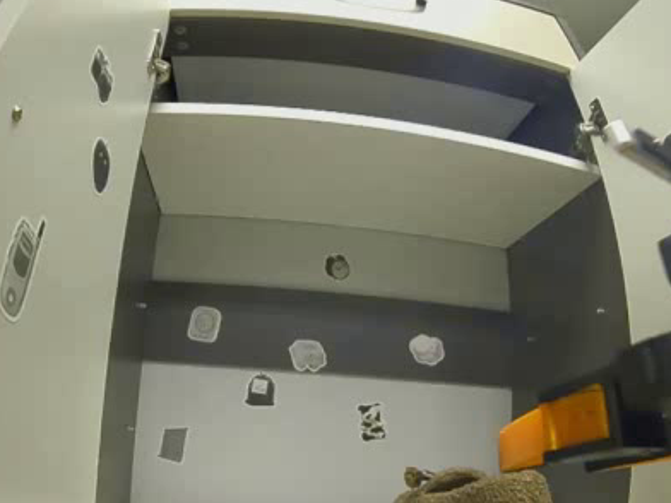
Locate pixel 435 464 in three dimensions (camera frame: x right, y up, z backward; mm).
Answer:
(146, -315, -683)

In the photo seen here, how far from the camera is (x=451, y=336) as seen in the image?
0.76m

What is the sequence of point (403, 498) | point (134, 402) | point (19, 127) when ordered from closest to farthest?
point (19, 127), point (403, 498), point (134, 402)

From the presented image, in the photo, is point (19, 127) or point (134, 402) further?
point (134, 402)

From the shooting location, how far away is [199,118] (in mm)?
565

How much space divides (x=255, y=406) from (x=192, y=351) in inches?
4.57

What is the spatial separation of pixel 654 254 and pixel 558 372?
22.7cm

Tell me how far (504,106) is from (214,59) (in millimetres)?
415

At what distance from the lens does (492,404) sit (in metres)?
0.73

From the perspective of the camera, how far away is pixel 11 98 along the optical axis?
20.8cm

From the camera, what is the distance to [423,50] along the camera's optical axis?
2.274ft

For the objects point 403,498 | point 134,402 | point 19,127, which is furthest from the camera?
point 134,402

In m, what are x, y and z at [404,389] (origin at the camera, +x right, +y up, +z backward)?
(0.097, -0.205, -0.713)

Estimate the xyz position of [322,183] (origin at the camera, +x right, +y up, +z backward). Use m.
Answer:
(-0.014, 0.097, -0.690)

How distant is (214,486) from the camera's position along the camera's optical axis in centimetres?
61.7

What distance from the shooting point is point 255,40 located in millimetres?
685

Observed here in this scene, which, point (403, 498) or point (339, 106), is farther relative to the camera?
point (339, 106)

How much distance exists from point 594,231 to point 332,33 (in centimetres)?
41.5

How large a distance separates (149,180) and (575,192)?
1.738ft

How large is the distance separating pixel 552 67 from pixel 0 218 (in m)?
0.73

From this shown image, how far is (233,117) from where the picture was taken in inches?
22.26

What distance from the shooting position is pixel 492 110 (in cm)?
79.7
